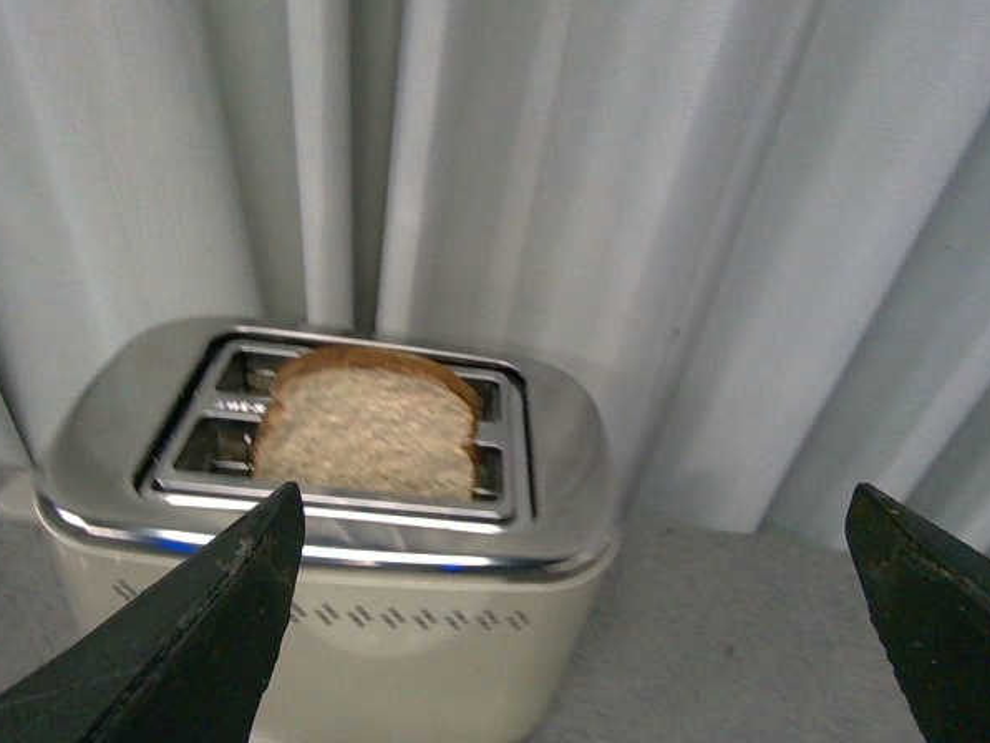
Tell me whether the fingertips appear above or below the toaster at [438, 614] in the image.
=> Above
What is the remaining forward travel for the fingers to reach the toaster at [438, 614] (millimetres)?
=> Around 108 mm
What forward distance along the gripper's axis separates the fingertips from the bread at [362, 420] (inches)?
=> Around 6.4 in
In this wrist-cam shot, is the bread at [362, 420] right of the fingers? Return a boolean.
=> False
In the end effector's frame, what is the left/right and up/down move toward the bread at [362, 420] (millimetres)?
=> Left by 73 mm, down by 102 mm
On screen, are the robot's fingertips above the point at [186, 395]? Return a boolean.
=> False
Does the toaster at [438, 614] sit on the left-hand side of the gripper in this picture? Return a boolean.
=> True
